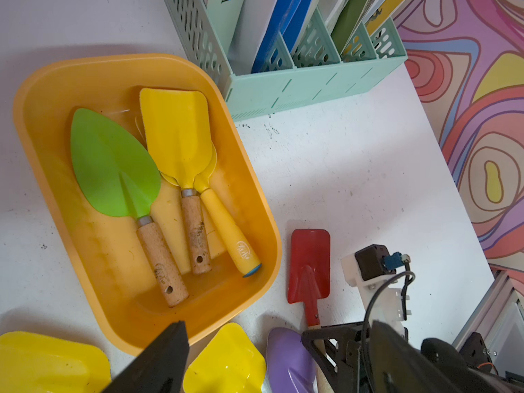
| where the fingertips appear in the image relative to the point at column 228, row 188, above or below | below |
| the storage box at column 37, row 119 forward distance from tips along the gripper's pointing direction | 5.5 inches |
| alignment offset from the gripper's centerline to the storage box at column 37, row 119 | left by 7.8 inches; up by 2.4 inches |
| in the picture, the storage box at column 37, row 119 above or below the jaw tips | above |
